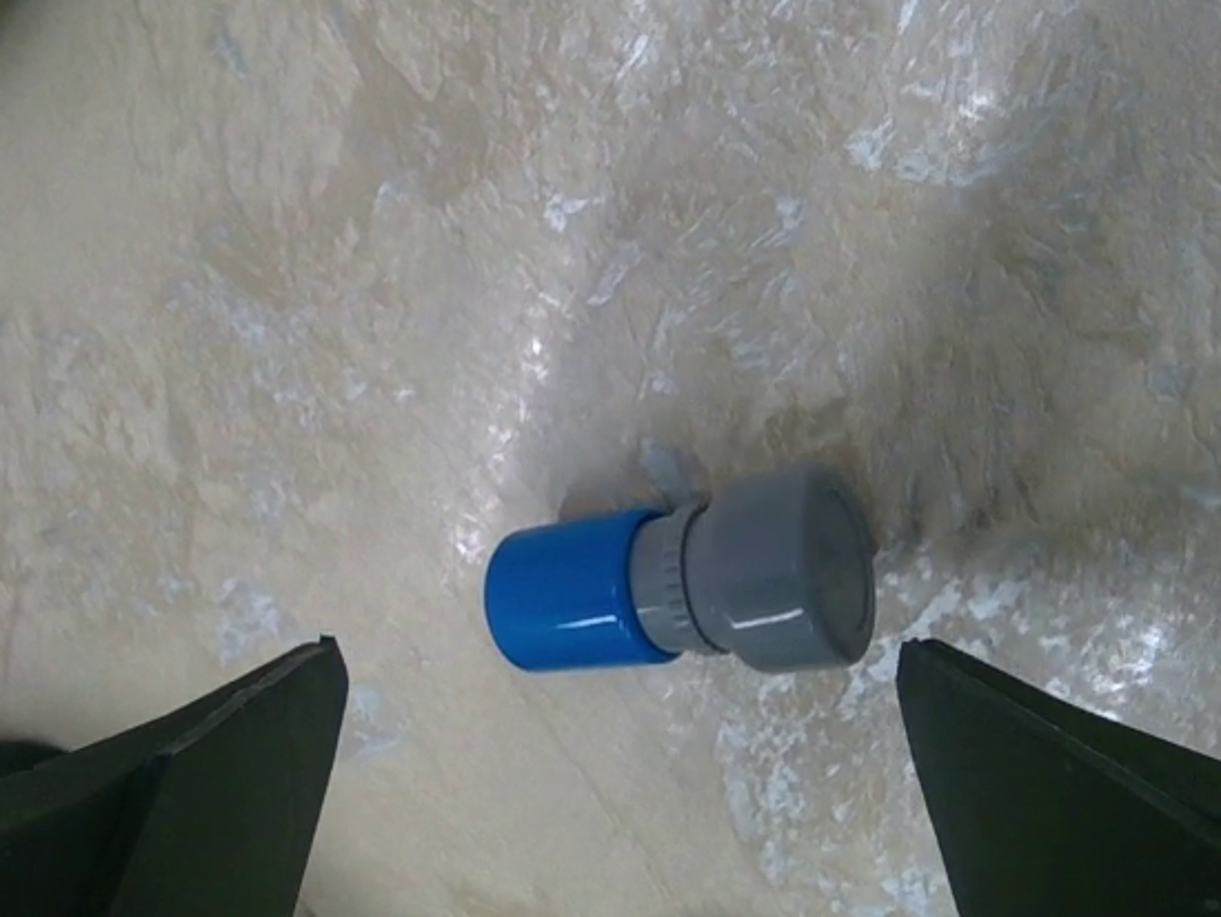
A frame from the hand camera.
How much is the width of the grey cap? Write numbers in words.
forty millimetres

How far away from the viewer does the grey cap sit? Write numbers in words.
one hundred forty-seven millimetres

